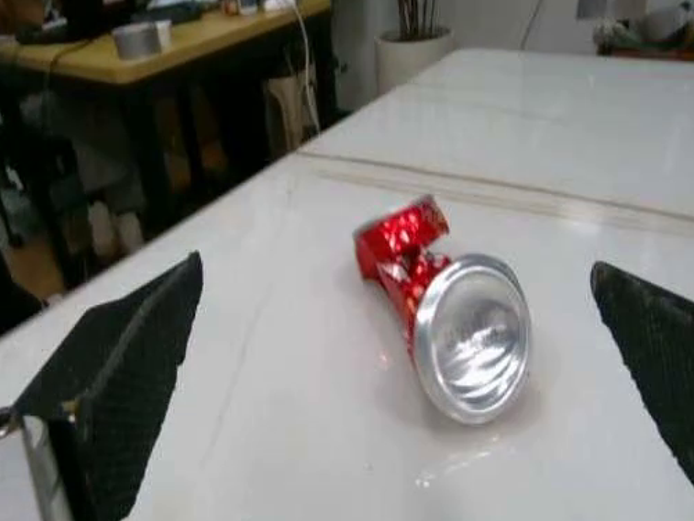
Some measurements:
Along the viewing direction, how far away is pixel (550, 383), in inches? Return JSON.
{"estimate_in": 8.4}
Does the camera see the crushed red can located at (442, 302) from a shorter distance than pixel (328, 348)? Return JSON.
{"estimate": true}
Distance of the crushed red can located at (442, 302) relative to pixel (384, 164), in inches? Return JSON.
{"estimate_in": 9.4}
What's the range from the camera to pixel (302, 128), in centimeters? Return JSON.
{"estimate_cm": 223.0}
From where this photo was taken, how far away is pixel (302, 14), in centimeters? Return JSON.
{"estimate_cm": 143.4}
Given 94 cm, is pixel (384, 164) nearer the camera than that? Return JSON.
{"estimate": true}
